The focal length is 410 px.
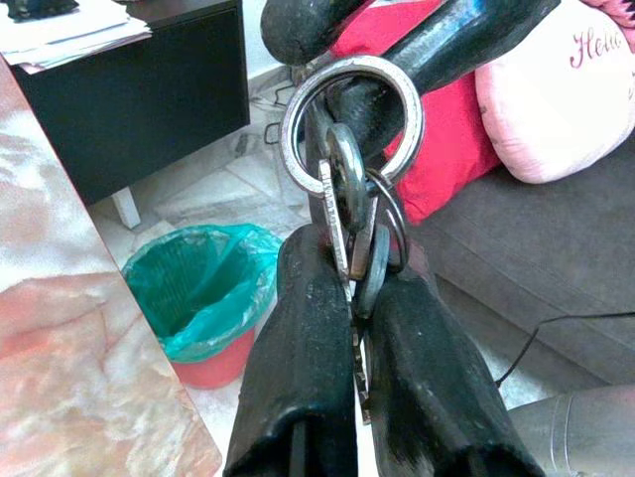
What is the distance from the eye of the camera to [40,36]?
2.062 ft

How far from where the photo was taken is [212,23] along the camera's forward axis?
856 millimetres

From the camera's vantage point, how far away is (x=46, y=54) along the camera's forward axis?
0.617m

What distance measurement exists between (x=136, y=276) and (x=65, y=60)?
0.377 metres

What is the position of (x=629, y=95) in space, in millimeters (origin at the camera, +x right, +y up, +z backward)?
(491, 230, -617)

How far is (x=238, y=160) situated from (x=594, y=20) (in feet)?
3.328

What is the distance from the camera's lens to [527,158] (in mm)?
616

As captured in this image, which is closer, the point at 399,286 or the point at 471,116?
the point at 399,286

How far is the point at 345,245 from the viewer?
75 mm

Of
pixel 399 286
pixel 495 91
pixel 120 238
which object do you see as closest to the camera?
pixel 399 286

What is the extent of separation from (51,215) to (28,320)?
65mm

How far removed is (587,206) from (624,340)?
216 mm

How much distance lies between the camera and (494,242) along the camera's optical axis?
68.8 centimetres

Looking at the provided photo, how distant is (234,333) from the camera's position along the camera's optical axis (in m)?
0.675

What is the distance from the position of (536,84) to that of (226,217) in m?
0.846

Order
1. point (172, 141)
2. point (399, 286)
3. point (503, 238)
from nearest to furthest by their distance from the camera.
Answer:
1. point (399, 286)
2. point (503, 238)
3. point (172, 141)

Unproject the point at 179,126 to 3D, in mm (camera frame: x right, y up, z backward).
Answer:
(-324, 267, -921)

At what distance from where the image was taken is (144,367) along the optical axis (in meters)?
0.319

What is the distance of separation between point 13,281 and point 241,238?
22.78 inches

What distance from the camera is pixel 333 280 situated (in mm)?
71

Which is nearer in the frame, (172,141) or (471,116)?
(471,116)

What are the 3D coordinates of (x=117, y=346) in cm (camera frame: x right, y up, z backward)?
(-14.4, -7.5, -28.4)

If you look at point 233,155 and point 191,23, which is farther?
point 233,155
